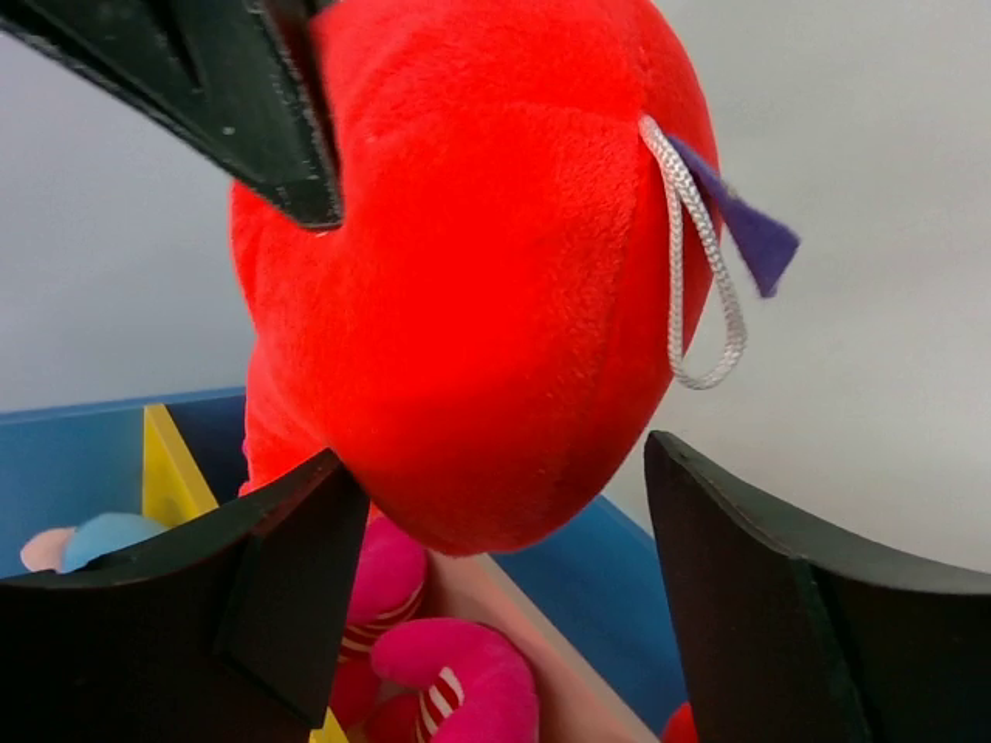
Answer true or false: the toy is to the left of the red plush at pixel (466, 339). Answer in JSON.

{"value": "true"}

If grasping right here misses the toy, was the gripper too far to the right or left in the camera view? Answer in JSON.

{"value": "right"}

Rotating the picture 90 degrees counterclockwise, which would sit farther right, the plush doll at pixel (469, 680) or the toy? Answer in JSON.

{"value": "the plush doll"}

